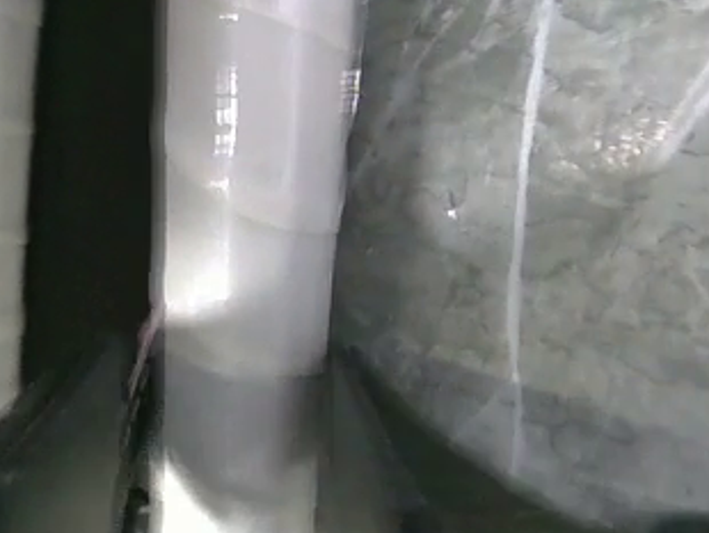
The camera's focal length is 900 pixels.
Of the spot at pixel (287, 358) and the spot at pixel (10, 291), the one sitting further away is the spot at pixel (10, 291).
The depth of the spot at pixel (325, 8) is 11.6 cm.
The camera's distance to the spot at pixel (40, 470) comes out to 8.9 cm.
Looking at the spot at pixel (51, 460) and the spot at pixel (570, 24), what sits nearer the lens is the spot at pixel (51, 460).
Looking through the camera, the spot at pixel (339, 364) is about 13.0 cm away.
